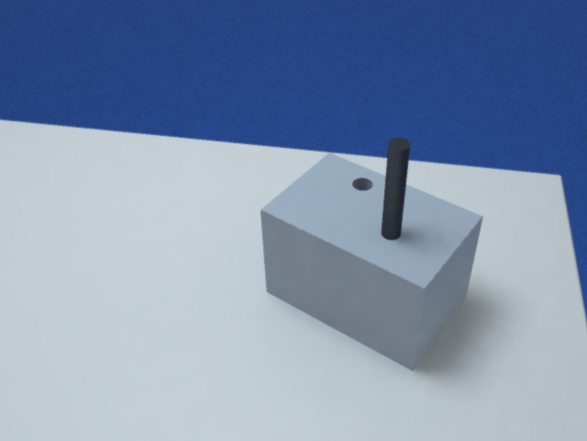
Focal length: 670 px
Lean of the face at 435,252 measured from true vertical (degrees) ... 90°
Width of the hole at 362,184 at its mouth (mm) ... 14mm
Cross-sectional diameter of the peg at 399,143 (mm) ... 13mm
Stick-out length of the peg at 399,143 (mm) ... 69mm
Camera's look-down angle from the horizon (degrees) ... 41°
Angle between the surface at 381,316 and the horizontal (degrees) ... 90°
